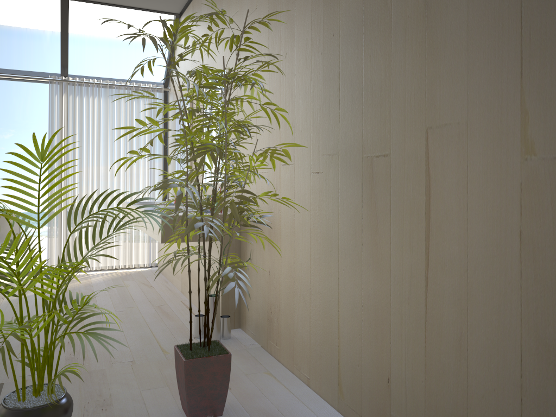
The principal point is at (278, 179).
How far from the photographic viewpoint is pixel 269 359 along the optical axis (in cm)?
269

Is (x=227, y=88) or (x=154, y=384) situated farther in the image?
(x=154, y=384)

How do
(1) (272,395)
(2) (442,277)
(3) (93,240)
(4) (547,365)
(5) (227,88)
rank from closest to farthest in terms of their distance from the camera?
(4) (547,365), (2) (442,277), (3) (93,240), (5) (227,88), (1) (272,395)

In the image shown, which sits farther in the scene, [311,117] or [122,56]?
[122,56]

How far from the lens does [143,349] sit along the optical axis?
9.27 feet

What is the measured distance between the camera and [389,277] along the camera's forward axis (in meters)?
1.76

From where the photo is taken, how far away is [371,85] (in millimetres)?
1873

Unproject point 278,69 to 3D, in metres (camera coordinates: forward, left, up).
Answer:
(2.26, 0.00, 0.52)

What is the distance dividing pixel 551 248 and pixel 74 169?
4.87m

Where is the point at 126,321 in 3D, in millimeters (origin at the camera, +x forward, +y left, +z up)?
(3411, 1077, -1004)

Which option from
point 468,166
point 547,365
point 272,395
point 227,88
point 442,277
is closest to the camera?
point 547,365

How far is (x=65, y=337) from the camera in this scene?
3.04 metres

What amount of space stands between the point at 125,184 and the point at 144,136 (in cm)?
58

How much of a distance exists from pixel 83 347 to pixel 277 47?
182 cm

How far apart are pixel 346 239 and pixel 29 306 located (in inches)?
117

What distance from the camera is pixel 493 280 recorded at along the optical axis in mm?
1329

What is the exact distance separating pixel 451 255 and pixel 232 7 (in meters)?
2.62

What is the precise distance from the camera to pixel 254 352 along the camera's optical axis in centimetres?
279

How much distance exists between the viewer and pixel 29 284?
70.7 inches

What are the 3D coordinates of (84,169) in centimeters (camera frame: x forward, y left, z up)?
(521, 209, 11)

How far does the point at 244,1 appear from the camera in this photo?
10.6 feet

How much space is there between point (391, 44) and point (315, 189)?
0.79 metres

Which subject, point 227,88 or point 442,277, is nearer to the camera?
point 442,277
